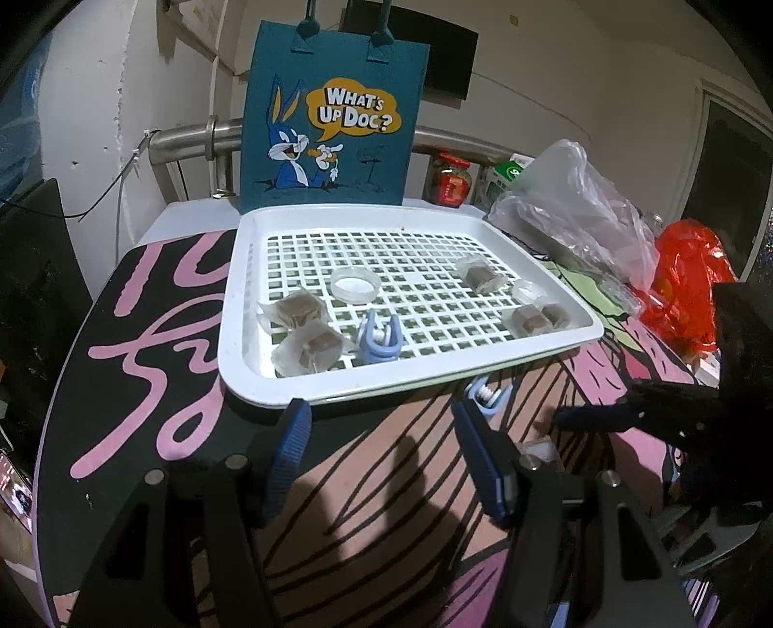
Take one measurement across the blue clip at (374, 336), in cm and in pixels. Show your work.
True size ≈ 2.6 cm
Edge pixels: (358, 338), (402, 333)
Apparent size = sqrt((402 - 358)^2 + (338 - 333)^2) = 44 px
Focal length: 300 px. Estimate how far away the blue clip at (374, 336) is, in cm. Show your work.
Depth = focal length * true size / apparent size = 300 * 2.6 / 44 = 17.7 cm
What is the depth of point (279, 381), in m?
0.133
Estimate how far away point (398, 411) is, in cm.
17.5
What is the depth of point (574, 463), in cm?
15.6
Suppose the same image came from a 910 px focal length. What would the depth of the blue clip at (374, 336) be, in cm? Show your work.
Depth = focal length * true size / apparent size = 910 * 2.6 / 44 = 53.8 cm
